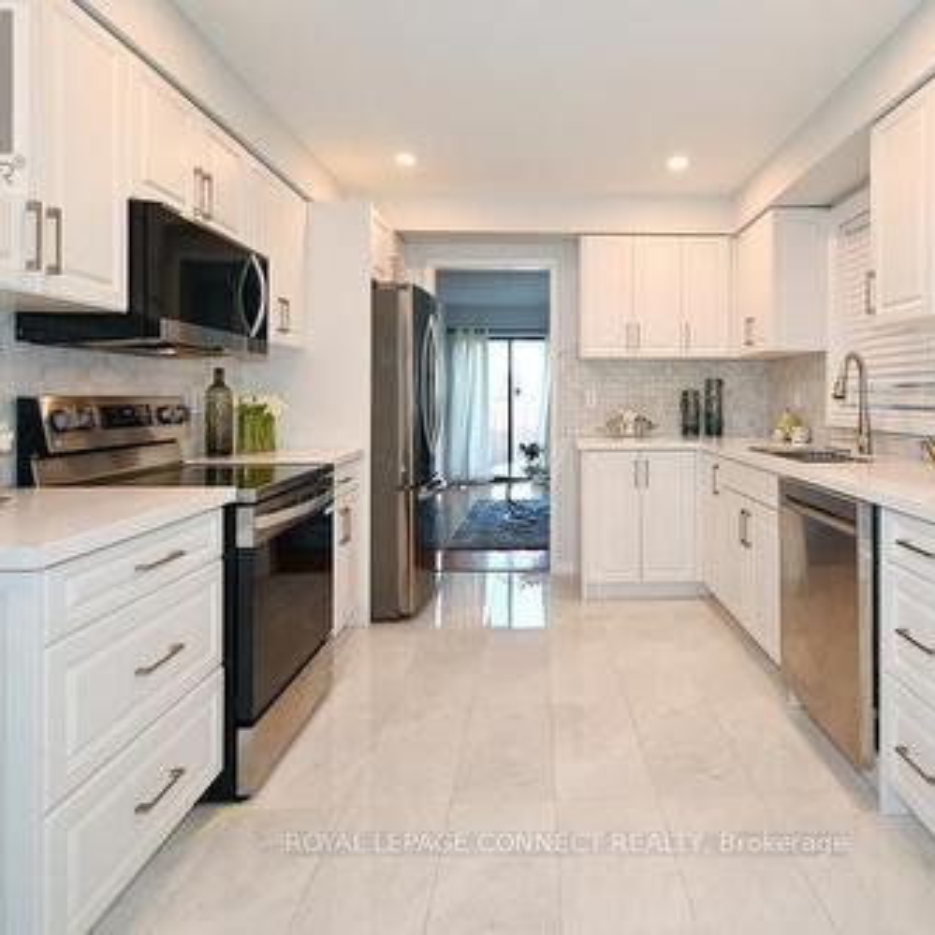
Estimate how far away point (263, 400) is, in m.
4.098
